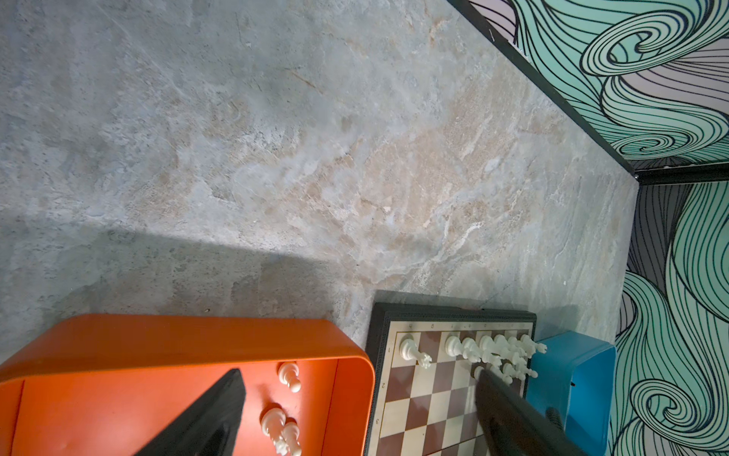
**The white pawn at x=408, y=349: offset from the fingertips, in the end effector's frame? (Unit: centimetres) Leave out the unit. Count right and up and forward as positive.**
+4.8, -10.8, +10.7

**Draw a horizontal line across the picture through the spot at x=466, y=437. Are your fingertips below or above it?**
above

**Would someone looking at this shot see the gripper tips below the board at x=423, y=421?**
no

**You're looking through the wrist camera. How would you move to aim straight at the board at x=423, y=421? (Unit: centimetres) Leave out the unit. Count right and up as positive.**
+6.9, -19.6

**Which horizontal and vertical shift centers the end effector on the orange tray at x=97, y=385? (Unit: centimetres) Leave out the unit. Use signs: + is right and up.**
-14.9, -5.0

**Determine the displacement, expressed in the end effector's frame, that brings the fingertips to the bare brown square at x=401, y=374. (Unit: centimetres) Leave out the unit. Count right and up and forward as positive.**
+4.2, -13.6, +10.3

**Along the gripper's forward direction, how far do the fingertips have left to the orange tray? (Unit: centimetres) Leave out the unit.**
3.5

